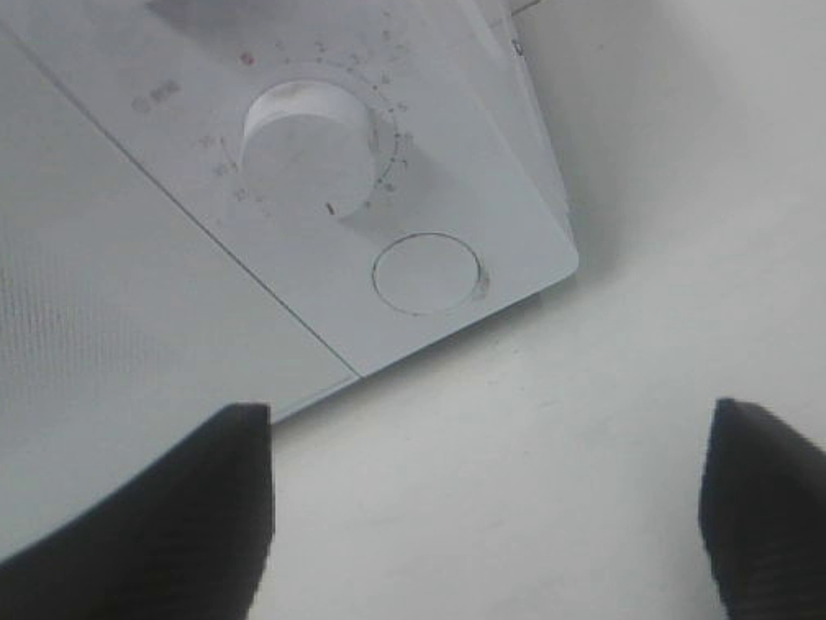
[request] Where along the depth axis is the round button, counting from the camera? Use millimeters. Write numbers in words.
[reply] Two hundred seventy millimetres.
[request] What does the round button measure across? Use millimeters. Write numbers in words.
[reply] Thirty-five millimetres.
